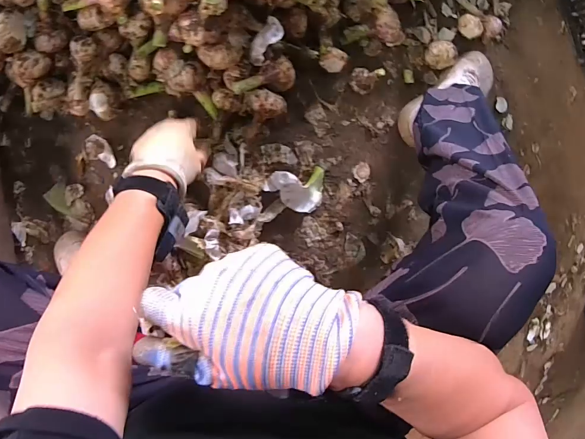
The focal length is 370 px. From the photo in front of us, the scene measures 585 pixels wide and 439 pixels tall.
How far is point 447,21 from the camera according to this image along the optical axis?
1.856ft

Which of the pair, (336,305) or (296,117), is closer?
(336,305)

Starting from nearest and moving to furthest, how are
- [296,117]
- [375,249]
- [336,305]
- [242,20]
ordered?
[336,305] < [242,20] < [296,117] < [375,249]

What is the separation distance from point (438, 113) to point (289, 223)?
0.943 feet

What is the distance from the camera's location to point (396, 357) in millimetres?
194

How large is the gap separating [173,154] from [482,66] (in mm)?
549

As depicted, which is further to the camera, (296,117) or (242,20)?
(296,117)

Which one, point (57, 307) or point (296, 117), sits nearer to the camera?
point (57, 307)

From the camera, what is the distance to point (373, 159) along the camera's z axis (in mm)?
600

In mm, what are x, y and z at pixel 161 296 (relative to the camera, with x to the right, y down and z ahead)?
(-74, 46, 198)

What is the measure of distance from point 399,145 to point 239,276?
1.609 ft

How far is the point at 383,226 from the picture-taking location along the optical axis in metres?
0.633

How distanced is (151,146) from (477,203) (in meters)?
0.341

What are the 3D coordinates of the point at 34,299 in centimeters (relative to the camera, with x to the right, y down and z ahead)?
(-24.4, 8.5, 28.4)

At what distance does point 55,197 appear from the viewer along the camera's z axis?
500mm

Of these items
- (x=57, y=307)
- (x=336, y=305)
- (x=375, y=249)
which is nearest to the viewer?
(x=336, y=305)

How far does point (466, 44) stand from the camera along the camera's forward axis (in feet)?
2.005

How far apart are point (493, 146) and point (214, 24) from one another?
0.369m

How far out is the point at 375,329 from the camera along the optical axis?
0.676 ft

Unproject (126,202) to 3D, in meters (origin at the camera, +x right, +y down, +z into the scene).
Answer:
(-0.155, -0.014, 0.318)

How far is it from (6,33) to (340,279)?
64.9cm

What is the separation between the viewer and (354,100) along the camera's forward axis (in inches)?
22.31

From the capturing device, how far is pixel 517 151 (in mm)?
686
